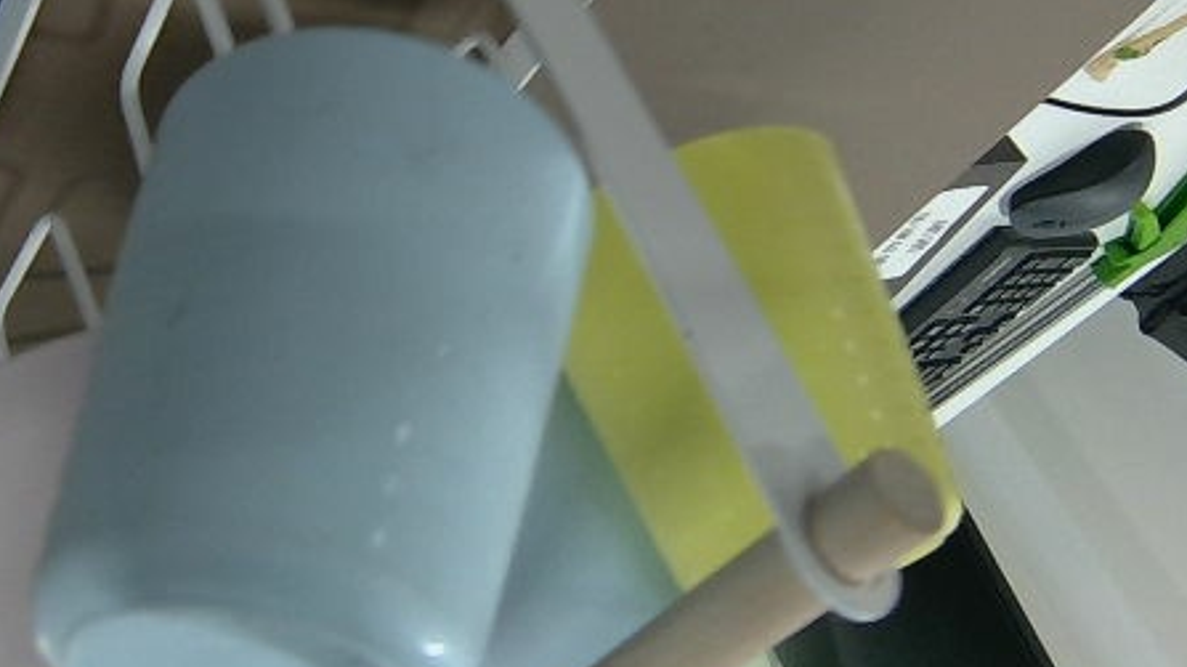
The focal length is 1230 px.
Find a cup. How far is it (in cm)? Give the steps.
Location: (349, 272)
Opposite edges: (100, 341), (535, 453)
Size in the image = √((535 − 100)² + (453 − 341)²) = 449 px
Actual size ≈ 6.2 cm
Distance = focal length × actual size / size in the image = 1230 × 6.2 / 449 = 17.0 cm
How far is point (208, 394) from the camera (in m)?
0.15
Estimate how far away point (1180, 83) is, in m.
0.80
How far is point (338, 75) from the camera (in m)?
0.18
